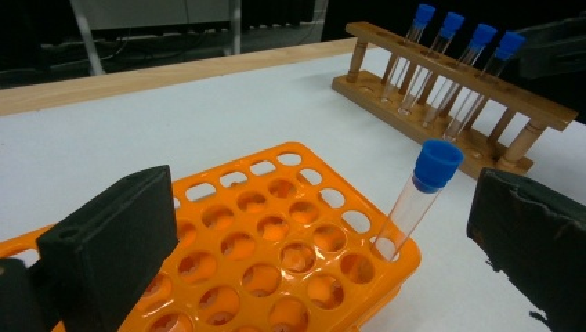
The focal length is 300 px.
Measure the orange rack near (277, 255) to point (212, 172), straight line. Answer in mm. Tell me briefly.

72mm

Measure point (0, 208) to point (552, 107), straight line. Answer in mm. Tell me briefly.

438mm

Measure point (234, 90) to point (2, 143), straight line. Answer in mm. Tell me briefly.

225mm

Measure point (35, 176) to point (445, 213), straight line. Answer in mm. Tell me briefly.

340mm

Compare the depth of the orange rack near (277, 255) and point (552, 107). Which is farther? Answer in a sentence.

Point (552, 107) is further.

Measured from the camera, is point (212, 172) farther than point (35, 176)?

no

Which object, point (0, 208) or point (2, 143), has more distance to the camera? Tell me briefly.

Farther: point (2, 143)

